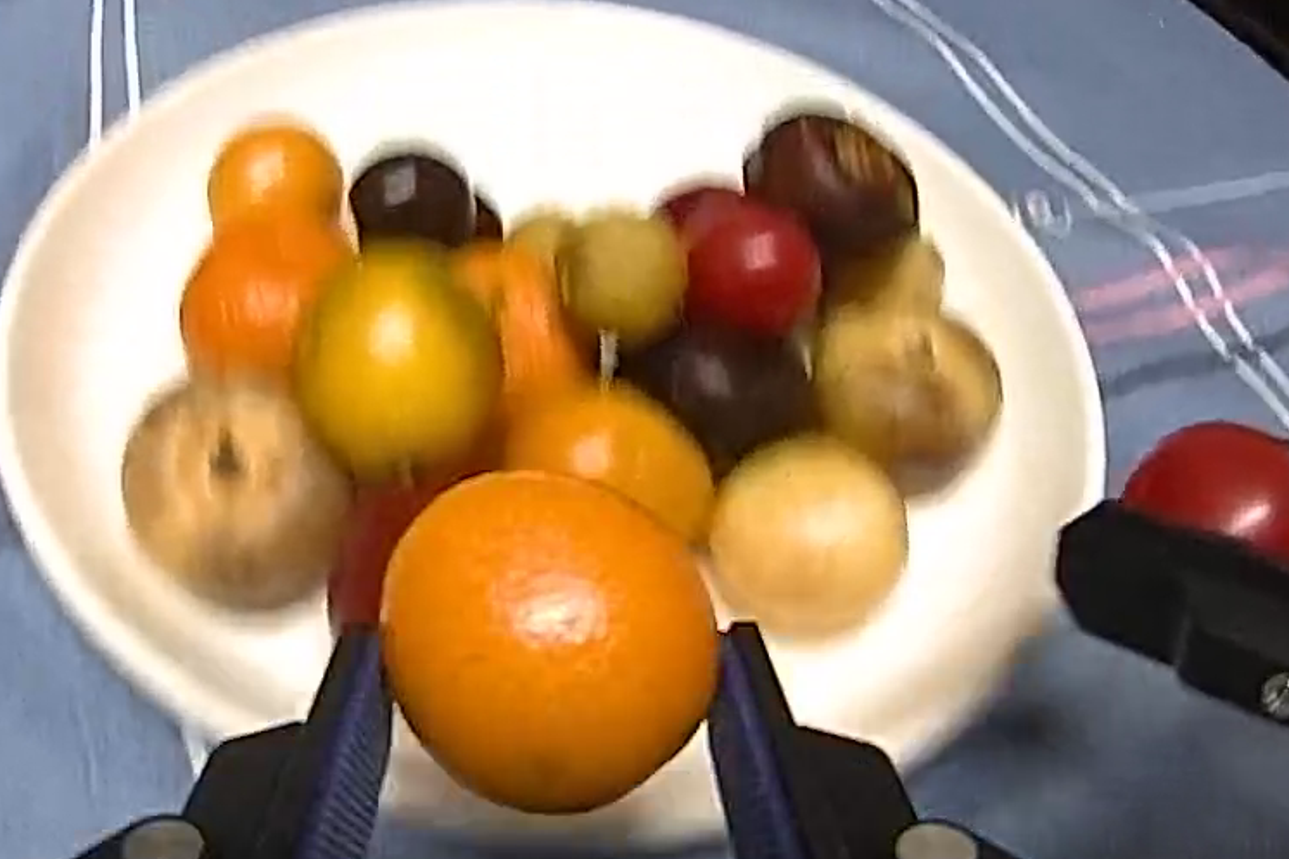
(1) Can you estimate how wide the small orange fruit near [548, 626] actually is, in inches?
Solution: About 1.4 inches
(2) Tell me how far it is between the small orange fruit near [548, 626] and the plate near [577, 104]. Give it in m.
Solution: About 0.239 meters
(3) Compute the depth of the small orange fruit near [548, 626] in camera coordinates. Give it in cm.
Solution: About 10.3 centimeters
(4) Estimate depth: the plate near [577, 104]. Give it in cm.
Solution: About 31.6 centimeters
